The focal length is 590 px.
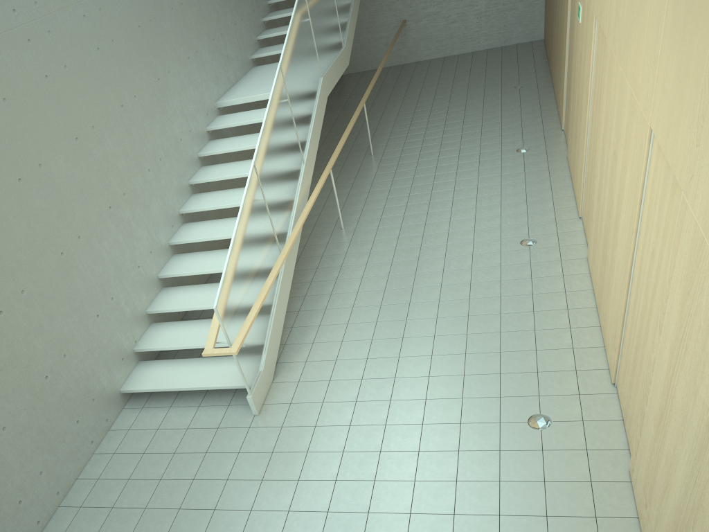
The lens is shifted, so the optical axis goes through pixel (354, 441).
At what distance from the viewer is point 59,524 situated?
5.03 m

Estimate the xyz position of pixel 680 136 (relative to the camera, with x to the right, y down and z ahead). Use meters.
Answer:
(1.62, -1.52, 2.92)

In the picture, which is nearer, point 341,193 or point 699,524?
point 699,524

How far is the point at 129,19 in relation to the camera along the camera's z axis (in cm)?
626

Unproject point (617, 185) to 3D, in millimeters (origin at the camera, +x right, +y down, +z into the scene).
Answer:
(2060, -2007, 4611)

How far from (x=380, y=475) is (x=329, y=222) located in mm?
5034

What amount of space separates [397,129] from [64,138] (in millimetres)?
6985

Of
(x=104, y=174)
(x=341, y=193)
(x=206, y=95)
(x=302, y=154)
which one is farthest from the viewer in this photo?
(x=341, y=193)

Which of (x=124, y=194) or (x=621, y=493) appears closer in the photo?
(x=621, y=493)

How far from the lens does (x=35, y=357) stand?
496 centimetres

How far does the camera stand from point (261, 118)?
7610 mm

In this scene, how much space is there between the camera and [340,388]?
5.62 meters

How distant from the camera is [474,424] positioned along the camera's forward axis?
16.2 feet

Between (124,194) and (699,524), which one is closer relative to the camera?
(699,524)

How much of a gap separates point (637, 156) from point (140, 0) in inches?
227

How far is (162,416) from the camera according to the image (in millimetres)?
5847

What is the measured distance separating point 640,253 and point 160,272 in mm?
5026

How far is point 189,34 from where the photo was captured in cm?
744

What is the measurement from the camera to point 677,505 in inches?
120

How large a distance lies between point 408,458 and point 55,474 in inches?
122

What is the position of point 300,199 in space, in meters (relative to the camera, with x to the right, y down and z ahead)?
(-0.62, -2.80, 6.78)

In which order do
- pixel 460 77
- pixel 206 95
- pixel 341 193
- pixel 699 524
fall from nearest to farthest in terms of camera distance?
pixel 699 524 → pixel 206 95 → pixel 341 193 → pixel 460 77

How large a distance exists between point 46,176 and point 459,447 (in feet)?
13.9
